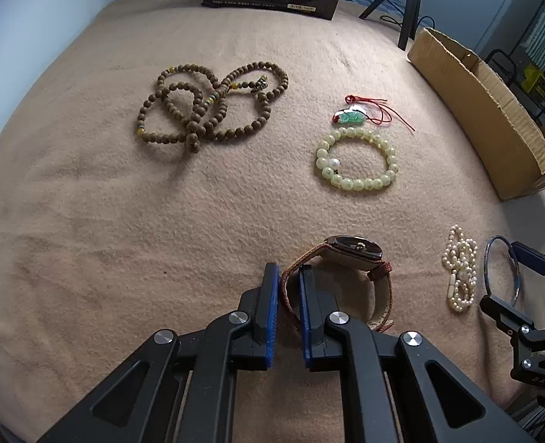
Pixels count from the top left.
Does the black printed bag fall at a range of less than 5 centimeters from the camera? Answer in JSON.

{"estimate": null}

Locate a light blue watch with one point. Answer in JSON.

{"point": null}

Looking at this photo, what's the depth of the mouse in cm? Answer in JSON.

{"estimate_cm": null}

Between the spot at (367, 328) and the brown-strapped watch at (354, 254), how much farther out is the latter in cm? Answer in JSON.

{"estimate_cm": 4.1}

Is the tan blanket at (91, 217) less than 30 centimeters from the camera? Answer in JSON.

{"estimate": true}

